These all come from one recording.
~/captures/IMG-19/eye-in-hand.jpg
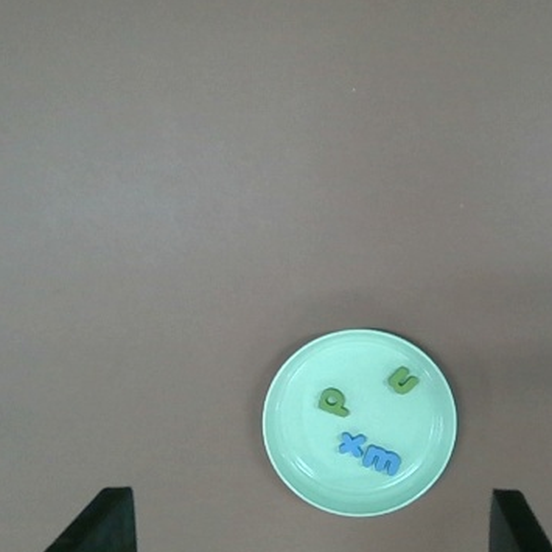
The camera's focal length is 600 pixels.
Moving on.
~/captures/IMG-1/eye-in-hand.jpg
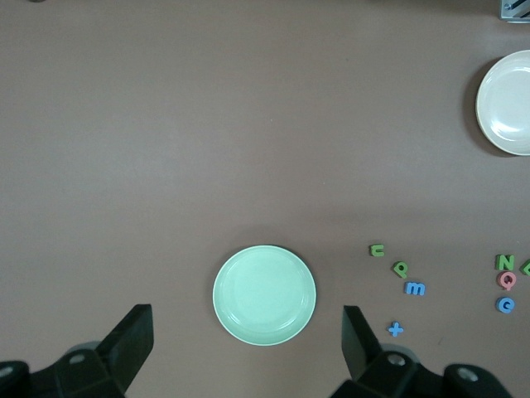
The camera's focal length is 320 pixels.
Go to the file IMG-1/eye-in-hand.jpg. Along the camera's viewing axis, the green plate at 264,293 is 64.1cm out.
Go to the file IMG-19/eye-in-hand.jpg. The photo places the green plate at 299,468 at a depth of 64.3cm.
